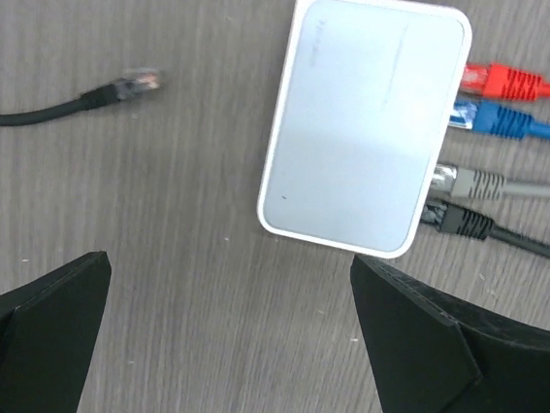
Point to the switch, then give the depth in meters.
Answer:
(364,120), 0.178 meters

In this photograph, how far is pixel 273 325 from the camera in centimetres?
22.6

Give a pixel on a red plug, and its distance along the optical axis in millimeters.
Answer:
[504,81], 179 millimeters

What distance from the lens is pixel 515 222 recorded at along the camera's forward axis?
0.675 ft

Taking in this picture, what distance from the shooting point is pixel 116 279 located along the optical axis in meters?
0.227

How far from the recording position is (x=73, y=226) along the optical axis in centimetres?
22.3

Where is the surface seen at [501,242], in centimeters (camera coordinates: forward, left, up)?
(20.8, -10.7, -1.7)

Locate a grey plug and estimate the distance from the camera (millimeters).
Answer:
[469,183], 189 millimeters

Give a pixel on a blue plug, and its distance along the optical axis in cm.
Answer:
[496,119], 18.1 cm

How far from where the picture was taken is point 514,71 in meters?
0.179

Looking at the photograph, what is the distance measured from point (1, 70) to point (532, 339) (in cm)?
24.8

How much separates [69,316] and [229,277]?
118mm

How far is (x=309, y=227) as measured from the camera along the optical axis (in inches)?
7.47

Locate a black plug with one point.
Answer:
(461, 219)

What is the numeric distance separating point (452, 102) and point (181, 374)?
197 millimetres

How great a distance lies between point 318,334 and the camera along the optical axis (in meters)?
0.225

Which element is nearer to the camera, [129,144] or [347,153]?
[347,153]

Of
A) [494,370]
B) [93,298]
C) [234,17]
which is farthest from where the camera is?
[234,17]

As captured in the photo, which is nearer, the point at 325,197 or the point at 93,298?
the point at 93,298

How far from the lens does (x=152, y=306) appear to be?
22.9 cm

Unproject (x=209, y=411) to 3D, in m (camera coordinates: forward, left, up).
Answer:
(0.241, 0.039, -0.120)

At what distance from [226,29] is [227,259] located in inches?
4.48
